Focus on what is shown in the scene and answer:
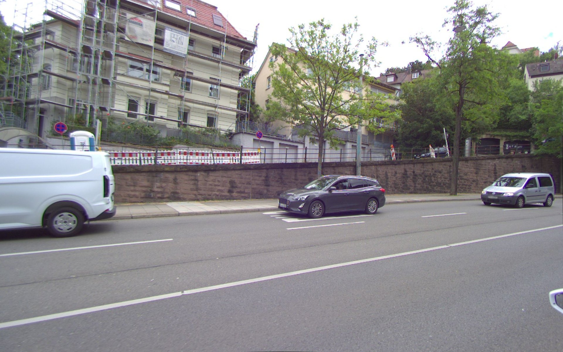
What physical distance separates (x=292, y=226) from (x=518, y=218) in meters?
8.88

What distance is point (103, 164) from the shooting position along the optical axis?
707cm

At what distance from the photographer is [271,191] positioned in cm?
1689

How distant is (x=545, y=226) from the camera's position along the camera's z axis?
9197mm

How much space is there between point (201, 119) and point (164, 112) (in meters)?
3.36

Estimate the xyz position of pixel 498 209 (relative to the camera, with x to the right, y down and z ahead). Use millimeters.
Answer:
(9759, 1379, 13148)

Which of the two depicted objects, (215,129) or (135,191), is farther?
(215,129)

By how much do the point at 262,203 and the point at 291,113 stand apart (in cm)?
504

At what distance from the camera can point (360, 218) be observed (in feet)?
32.8

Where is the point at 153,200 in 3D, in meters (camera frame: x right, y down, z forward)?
(-6.08, 0.99, 13.48)

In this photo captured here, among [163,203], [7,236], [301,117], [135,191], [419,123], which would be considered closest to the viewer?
[7,236]

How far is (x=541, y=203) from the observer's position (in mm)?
16282

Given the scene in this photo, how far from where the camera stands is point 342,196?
1082cm

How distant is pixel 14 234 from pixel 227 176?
31.5ft

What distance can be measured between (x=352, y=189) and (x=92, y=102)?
2260 centimetres

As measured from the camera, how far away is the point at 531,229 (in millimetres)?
8526

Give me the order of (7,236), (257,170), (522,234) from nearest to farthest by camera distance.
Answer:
(7,236) < (522,234) < (257,170)

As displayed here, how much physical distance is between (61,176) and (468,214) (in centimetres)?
1338

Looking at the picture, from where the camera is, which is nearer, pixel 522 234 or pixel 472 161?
pixel 522 234

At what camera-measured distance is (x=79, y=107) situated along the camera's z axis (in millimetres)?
22672

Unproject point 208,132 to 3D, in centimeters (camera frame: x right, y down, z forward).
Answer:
(-697, -403, 2674)

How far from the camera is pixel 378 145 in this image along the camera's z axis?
3506 cm

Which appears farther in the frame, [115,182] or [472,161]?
[472,161]
